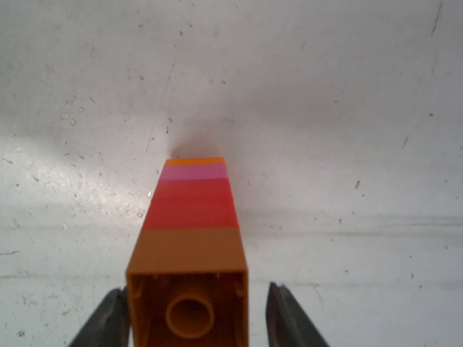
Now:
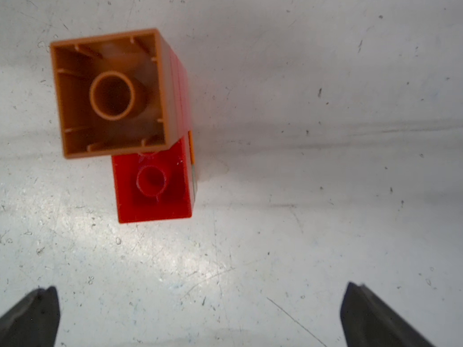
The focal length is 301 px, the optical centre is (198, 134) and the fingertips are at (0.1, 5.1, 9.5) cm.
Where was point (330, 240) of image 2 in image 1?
[348, 315]
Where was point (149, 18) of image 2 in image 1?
[186, 97]
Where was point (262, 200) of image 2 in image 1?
[288, 278]
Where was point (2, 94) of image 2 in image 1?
[22, 165]
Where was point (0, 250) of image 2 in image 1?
[24, 310]
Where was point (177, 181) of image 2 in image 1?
[228, 315]
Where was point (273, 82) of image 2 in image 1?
[311, 172]
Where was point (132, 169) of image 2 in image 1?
[162, 297]
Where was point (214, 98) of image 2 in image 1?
[249, 183]
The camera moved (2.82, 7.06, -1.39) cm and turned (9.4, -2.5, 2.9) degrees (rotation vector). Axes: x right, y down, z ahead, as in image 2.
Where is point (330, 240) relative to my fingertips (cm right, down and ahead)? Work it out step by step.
Match in image 1: (348, 315)
Lens distortion: small
Corrected for the turn = (348, 315) rotated by (-9.4, 2.5, -2.9) degrees = (397, 387)
Disparity in y = 387 - 240 = 147 px
Pixels from centre = 387 - 134 = 253 px
Depth = (focal length × move down - pixels from centre × move ahead) / disparity = (301 × 7.06 - 253 × (-1.39)) / 147 = (2125.06 - (-351.67)) / 147 = 2476.73 / 147 = 16.8 cm
Right of the camera ≈ 7.4 cm
Down from the camera ≈ 5.6 cm
Offset = (right, down, depth) - fingertips = (7.4, 5.6, 16.8) - (0.1, 5.1, 9.5) = (7.3, 0.5, 7.3) cm
Between the fingers? no
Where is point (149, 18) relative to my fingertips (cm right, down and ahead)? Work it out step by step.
Match in image 1: (186, 97)
Lens distortion: small
Corrected for the turn = (186, 97) rotated by (-9.4, 2.5, -2.9) degrees = (199, 147)
Disparity in y = 147 - 18 = 129 px
Pixels from centre = 147 - 134 = 13 px
Depth = (focal length × move down - pixels from centre × move ahead) / disparity = (301 × 7.06 - 13 × (-1.39)) / 129 = (2125.06 - (-18.07)) / 129 = 2143.13 / 129 = 16.6 cm
Right of the camera ≈ -2.7 cm
Down from the camera ≈ -6.0 cm
Offset = (right, down, depth) - fingertips = (-2.7, -6.0, 16.6) - (0.1, 5.1, 9.5) = (-2.8, -11.1, 7.1) cm
Between the fingers? no
